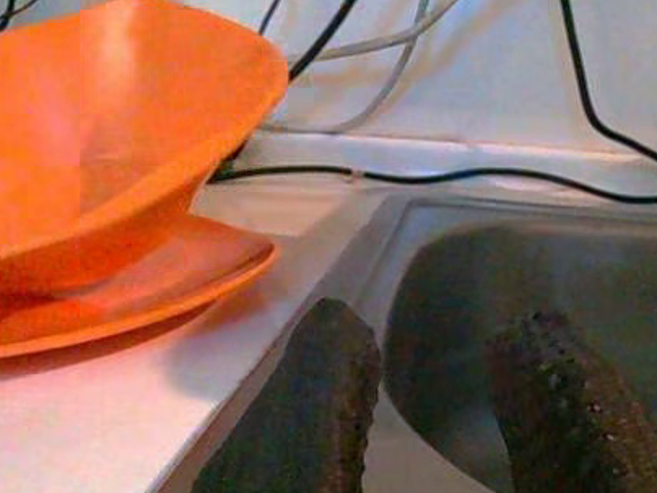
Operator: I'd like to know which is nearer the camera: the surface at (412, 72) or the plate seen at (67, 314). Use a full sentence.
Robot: The nearer to the camera, of the surface at (412, 72) and the plate seen at (67, 314), is the plate seen at (67, 314).
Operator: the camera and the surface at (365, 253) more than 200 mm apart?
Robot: Yes.
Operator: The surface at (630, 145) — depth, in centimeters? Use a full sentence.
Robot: The camera sees the surface at (630, 145) at a depth of 47.6 cm.
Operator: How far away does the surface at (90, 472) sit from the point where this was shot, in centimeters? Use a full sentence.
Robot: Along the camera's viewing axis, the surface at (90, 472) is 16.6 cm out.
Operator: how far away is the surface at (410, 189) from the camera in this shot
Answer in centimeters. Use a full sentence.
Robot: From the viewpoint of this photo, the surface at (410, 189) is 53.0 cm away.
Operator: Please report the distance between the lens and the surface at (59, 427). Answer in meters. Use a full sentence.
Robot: The surface at (59, 427) lies at roughly 0.186 m from the camera.
